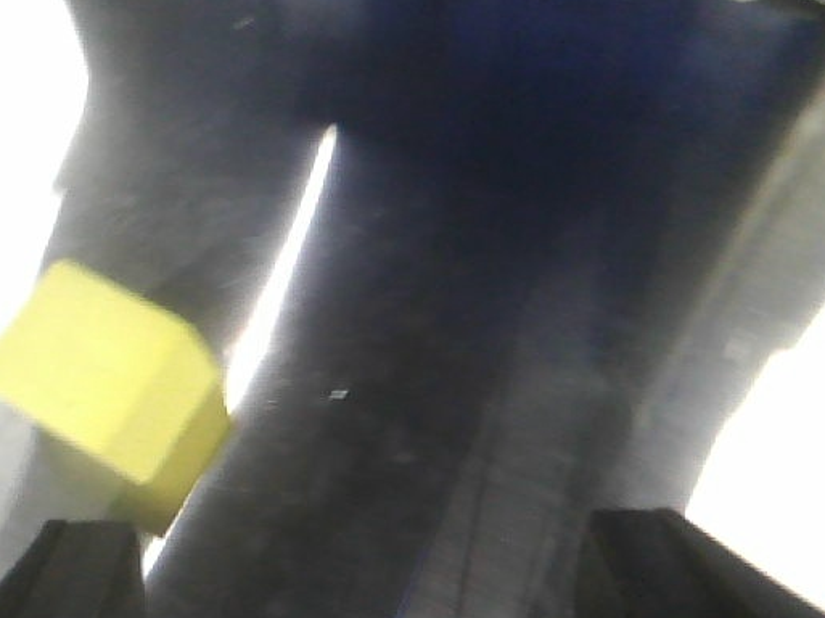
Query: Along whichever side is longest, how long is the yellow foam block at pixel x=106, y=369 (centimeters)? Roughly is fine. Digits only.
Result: 9
